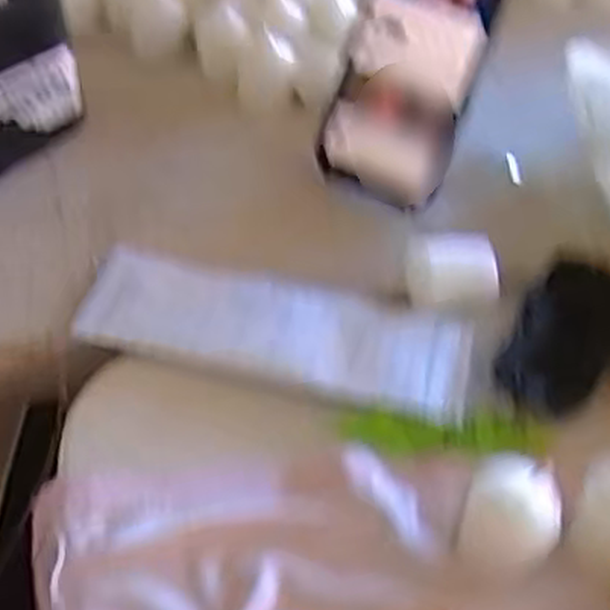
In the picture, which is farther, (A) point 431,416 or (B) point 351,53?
(B) point 351,53

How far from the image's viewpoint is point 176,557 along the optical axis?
1.322 ft

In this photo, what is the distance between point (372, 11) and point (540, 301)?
191 millimetres

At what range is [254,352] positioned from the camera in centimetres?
47.2

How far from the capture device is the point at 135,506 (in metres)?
0.42

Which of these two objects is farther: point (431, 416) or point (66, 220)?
point (66, 220)

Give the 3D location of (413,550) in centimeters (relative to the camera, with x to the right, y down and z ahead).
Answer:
(4.8, 10.8, 41.4)

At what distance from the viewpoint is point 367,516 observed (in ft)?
1.38

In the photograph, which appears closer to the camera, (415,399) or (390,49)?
(415,399)

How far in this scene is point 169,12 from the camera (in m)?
0.66

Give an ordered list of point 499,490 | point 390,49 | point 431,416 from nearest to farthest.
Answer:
point 499,490 → point 431,416 → point 390,49

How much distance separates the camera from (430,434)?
458 mm

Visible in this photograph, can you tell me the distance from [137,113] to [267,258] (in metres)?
0.15

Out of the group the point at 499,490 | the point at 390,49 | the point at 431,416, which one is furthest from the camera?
the point at 390,49

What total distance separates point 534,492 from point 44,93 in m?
0.36

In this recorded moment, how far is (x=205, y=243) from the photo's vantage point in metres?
0.57

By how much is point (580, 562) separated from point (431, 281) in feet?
0.57

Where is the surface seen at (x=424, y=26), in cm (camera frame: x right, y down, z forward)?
(6.8, -15.9, 52.3)

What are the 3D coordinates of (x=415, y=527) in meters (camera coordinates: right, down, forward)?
(0.049, 0.099, 0.419)

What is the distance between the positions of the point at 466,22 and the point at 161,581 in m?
0.33

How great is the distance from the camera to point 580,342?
0.49 meters

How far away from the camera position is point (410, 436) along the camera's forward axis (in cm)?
45.8

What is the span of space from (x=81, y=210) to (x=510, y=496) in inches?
12.28
